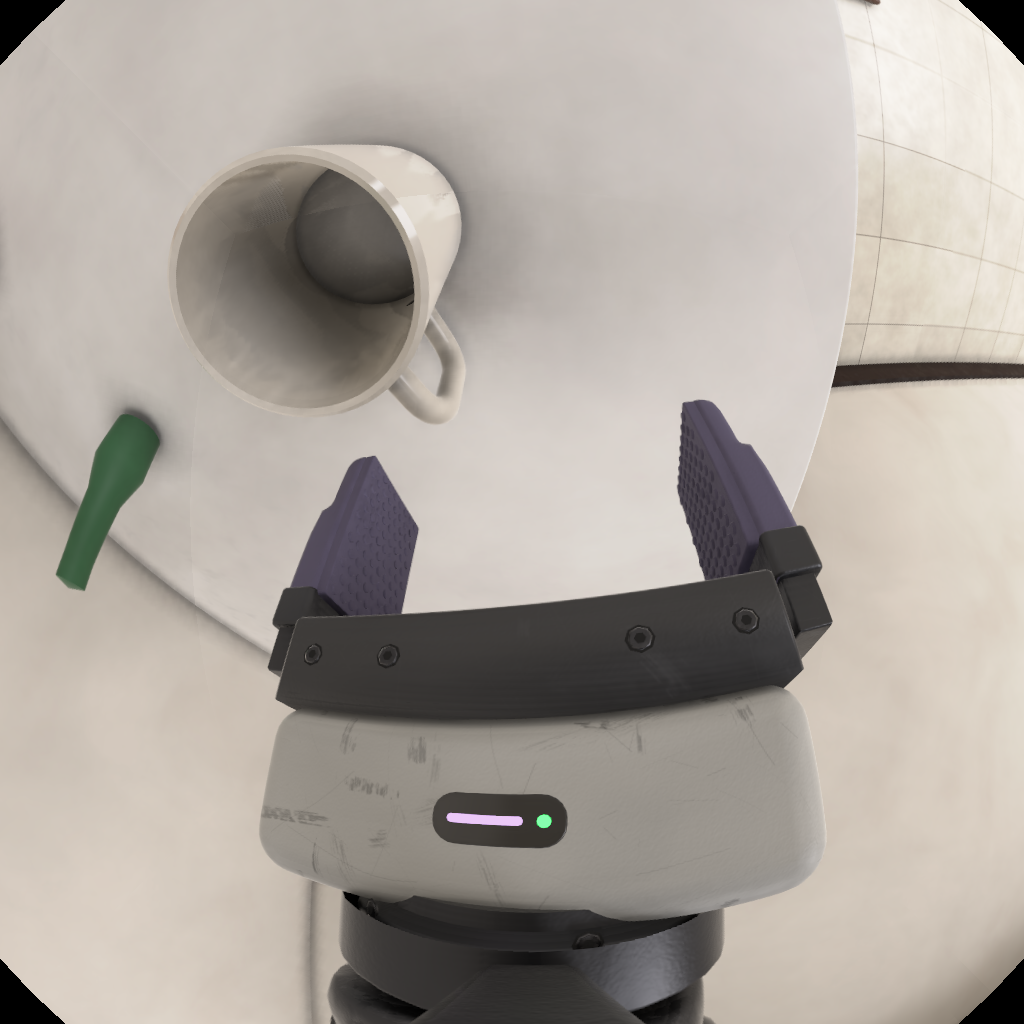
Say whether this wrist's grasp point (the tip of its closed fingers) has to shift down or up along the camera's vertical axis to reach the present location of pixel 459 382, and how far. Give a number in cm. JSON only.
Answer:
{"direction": "up", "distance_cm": 4.2}

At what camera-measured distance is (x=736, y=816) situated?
0.122 ft

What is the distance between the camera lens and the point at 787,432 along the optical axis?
0.243 m

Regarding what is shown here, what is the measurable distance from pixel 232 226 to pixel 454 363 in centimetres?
11.2

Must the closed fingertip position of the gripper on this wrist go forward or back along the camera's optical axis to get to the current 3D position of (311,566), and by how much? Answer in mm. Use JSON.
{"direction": "back", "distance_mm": 34}

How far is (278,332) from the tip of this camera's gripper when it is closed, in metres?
0.121

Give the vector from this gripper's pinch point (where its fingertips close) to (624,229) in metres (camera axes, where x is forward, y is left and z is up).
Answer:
(0.025, -0.046, 0.120)

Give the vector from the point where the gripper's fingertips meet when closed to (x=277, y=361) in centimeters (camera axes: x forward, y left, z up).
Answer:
(0.3, 9.8, 4.5)

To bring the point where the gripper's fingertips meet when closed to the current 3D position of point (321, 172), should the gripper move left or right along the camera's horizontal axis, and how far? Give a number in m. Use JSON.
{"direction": "left", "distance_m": 0.091}

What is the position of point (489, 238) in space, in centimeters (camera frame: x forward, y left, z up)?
(16.2, 1.1, 12.8)

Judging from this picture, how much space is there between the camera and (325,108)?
0.103 meters

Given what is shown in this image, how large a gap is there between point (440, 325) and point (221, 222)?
10.7 cm

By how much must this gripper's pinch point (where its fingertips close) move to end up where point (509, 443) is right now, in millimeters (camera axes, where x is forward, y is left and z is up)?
(131, 8, 31)

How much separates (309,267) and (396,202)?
0.121 metres

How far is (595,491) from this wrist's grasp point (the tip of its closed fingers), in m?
0.174

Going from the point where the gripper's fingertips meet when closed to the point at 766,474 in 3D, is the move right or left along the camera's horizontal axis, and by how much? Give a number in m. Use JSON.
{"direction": "right", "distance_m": 0.052}

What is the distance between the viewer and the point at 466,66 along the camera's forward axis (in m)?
0.095

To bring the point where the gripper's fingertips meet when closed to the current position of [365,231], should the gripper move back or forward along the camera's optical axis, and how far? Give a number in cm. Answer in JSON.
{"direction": "forward", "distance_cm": 2.0}

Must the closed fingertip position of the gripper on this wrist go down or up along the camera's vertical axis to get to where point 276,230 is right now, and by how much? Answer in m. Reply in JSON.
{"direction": "up", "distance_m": 0.111}

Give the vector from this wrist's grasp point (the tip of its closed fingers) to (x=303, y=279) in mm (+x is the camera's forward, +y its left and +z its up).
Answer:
(28, 108, 100)
